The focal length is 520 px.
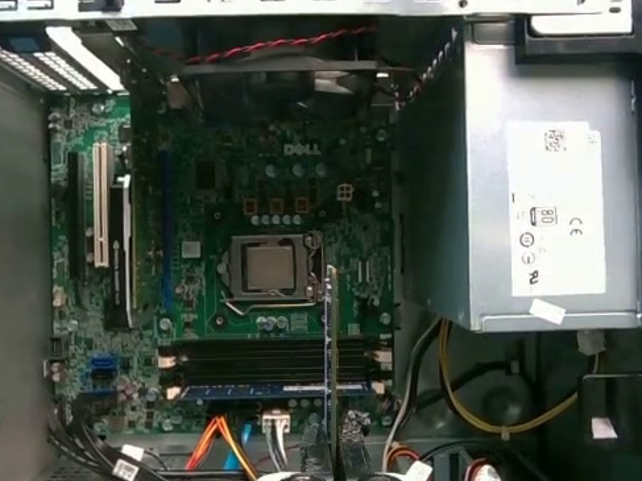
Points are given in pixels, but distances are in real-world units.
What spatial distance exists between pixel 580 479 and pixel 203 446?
23.1 cm

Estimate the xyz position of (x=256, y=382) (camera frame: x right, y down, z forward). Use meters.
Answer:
(-0.045, 0.099, 0.360)

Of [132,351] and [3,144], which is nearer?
[3,144]

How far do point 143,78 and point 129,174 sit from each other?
6.4cm

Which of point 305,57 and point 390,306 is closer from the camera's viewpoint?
point 305,57

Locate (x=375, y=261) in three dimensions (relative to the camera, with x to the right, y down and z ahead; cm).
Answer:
(3.8, 1.5, 37.7)

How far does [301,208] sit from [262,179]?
0.115 feet

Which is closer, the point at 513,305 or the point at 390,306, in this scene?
the point at 513,305

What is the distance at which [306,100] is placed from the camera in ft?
1.006

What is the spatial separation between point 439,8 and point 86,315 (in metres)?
0.300

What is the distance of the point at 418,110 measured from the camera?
1.071 ft

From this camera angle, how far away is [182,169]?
370 mm

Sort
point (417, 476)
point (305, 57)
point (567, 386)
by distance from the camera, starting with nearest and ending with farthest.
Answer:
point (305, 57) → point (417, 476) → point (567, 386)

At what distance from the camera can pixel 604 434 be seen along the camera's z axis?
241mm

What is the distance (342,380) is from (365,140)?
170mm

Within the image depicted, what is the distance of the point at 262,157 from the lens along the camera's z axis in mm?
373

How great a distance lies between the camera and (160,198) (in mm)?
350

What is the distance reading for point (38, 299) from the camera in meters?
0.350

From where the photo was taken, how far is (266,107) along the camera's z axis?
0.307 metres

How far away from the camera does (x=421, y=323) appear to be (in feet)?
1.268

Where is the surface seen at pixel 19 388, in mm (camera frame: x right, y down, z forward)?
(-192, 94, 322)

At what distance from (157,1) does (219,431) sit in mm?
257

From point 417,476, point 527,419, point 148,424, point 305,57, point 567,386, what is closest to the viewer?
point 305,57
